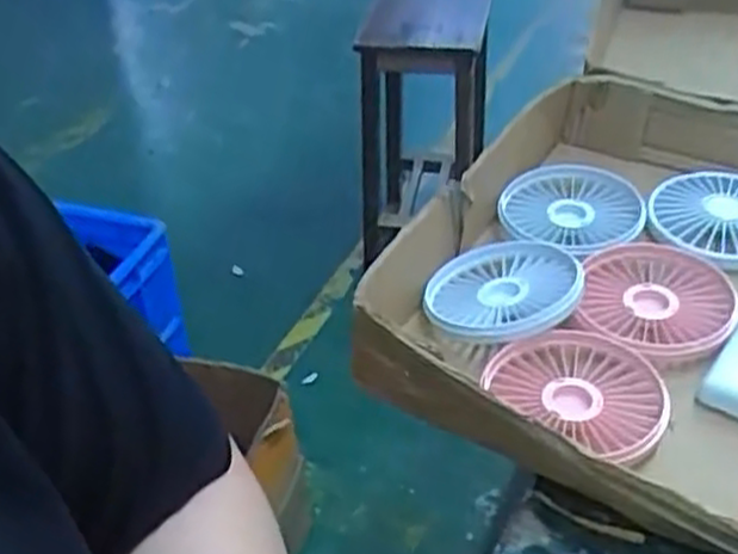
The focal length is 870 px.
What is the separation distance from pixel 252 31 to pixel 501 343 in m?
1.768

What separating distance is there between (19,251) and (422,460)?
3.513 ft

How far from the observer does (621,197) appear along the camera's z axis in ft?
1.774

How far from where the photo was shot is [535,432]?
1.234 ft

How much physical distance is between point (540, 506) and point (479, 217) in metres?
0.207

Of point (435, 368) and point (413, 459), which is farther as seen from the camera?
point (413, 459)

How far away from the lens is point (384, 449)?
127.6cm

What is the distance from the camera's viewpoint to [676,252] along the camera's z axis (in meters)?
0.509

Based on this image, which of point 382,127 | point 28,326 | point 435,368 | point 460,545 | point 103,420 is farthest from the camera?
point 382,127

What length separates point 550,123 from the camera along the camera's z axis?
0.595 metres

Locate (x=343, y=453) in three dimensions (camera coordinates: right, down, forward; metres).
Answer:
(-0.036, 0.256, 1.270)

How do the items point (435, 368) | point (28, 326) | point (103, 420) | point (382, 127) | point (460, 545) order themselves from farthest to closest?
point (382, 127) > point (460, 545) > point (435, 368) > point (103, 420) > point (28, 326)

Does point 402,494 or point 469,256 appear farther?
point 402,494

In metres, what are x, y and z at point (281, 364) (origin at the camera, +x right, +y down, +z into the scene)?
(-0.146, 0.147, 1.465)

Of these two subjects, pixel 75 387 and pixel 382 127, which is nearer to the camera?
pixel 75 387

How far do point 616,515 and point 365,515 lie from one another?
0.891 meters

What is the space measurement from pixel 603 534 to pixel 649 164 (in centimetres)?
30.6

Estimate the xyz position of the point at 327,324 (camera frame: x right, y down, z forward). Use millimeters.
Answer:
(-69, 78, 1441)

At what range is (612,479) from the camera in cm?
36.2

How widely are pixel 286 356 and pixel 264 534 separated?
108.9cm

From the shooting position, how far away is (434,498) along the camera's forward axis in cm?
123.6

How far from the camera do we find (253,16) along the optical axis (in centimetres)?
207.1

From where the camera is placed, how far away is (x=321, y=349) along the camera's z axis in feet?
4.685
